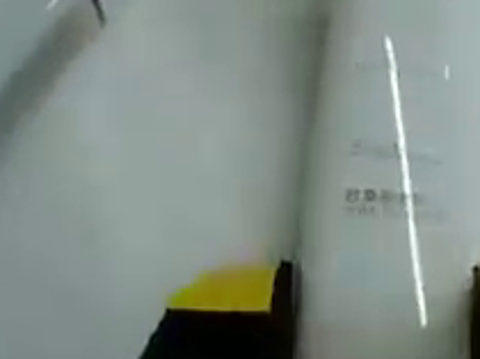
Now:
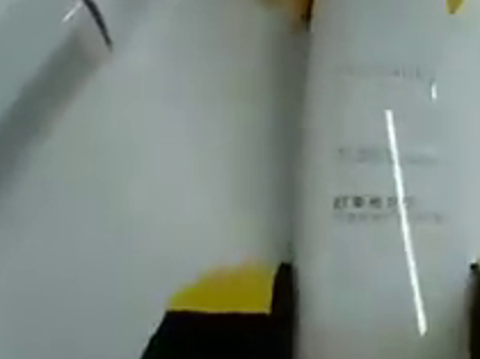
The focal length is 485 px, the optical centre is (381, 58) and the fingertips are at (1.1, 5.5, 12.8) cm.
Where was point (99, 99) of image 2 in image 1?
[93, 74]
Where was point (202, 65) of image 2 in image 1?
[196, 41]
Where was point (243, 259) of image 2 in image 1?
[243, 251]
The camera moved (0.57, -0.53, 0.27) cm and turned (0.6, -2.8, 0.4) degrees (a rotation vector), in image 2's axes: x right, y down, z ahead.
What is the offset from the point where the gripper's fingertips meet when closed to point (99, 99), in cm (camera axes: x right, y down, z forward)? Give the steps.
Match in image 1: (93, 74)
Lens distortion: significant, but it mostly cancels in the depth
With the camera's turn undone = (93, 74) rotated by (-0.6, 2.8, -0.4) degrees = (124, 80)
Shift in x = 124 − 99 = 25 px
Pixels from centre = 124 − 381 = -257 px
Depth = (focal length × move right − pixels from centre × move ahead) / shift = (485 × 0.57 − (-257) × 0.27) / 25 = (276.45 − (-69.39)) / 25 = 345.84 / 25 = 13.8 cm
Right of the camera ≈ -9.2 cm
Down from the camera ≈ 1.3 cm
From the fingertips = (right, down, depth) − fingertips = (-9.2, 1.3, 13.8) − (1.1, 5.5, 12.8) = (-10.3, -4.2, 1.0) cm
Between the fingers? no
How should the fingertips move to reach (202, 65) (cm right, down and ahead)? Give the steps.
Match in image 1: (196, 41)
Lens distortion: significant, but it mostly cancels in the depth
With the camera's turn undone = (196, 41) rotated by (-0.6, 2.8, -0.4) degrees = (223, 48)
Shift in x = 223 − 202 = 21 px
Pixels from centre = 223 − 381 = -158 px
Depth = (focal length × move right − pixels from centre × move ahead) / shift = (485 × 0.57 − (-158) × 0.27) / 21 = (276.45 − (-42.66)) / 21 = 319.11 / 21 = 15.2 cm
Right of the camera ≈ -5.9 cm
Down from the camera ≈ 0.2 cm
From the fingertips = (right, down, depth) − fingertips = (-5.9, 0.2, 15.2) − (1.1, 5.5, 12.8) = (-7.0, -5.3, 2.4) cm
Between the fingers? no
